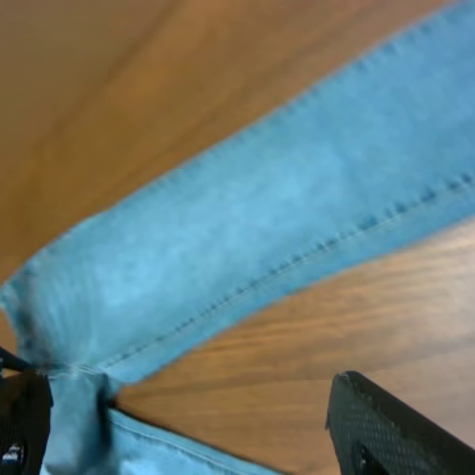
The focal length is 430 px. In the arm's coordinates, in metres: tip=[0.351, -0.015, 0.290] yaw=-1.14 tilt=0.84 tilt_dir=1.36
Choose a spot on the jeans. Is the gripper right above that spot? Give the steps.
Jeans: at (466, 112)
Going straight down, the gripper lands at: (459, 293)
Offset right in the picture ≈ 0.006 m
Offset up in the picture ≈ 0.136 m
Picture right, in the arm's axes = (cos(yaw), sin(yaw)) = (cos(-1.14), sin(-1.14)) = (0.418, -0.909)
Picture up, in the arm's axes = (-sin(yaw), cos(yaw)) = (0.909, 0.418)
Move = offset right × picture right + offset up × picture up = 0.006 × (0.418, -0.909) + 0.136 × (0.909, 0.418) = (0.126, 0.051) m
Target = tip + move = (0.351, -0.015) + (0.126, 0.051) = (0.477, 0.036) m
Length of the move = √(0.126² + 0.051²) = 0.136 m
Lined up (within 0.02 m)? 0.136 ≥ 0.02, so no
